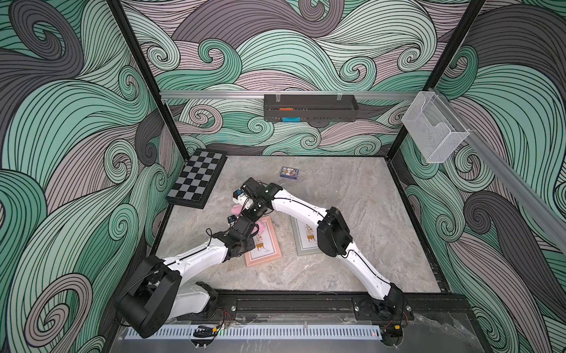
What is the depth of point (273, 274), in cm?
82.8
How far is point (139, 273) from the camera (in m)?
0.439
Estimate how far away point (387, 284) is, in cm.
65.0
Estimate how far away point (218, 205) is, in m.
1.031
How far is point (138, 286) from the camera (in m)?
0.427
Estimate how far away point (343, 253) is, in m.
0.628
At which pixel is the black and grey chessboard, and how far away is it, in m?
(192, 188), 1.046 m
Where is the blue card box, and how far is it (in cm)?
(286, 172), 114.0 cm
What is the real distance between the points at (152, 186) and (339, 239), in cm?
82.0
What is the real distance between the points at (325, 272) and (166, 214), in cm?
79.0
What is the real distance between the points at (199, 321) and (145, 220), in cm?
45.8
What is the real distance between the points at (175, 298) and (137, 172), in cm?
59.4
